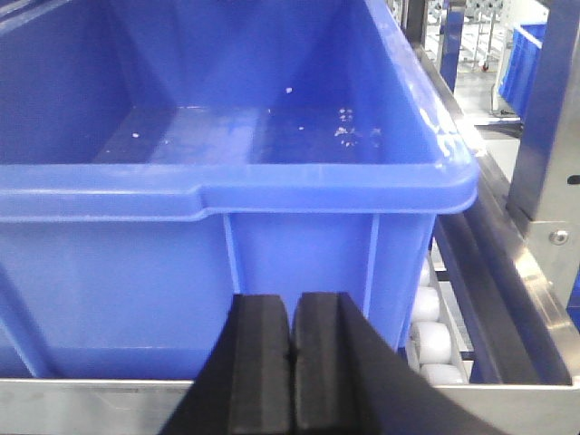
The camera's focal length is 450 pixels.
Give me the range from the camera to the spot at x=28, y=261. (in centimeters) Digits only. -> 22.8
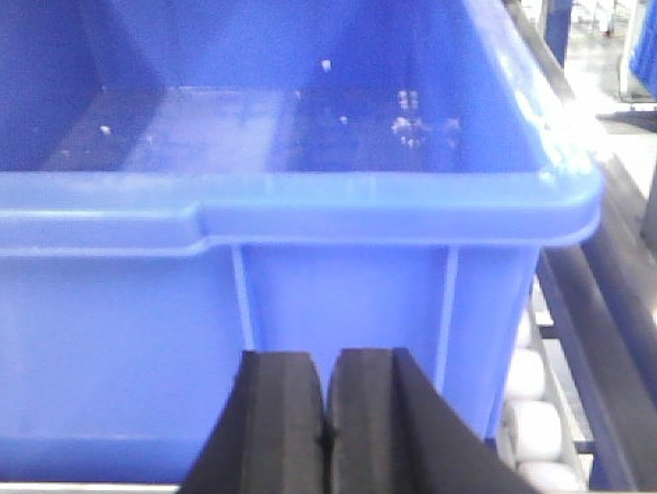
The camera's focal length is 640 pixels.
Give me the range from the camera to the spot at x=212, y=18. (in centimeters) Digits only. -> 60.7
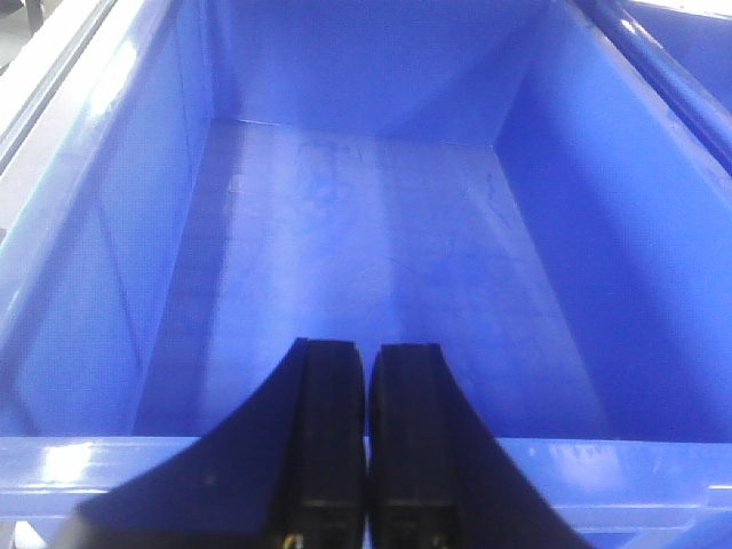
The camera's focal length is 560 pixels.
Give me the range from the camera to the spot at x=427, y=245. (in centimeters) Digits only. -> 49.3
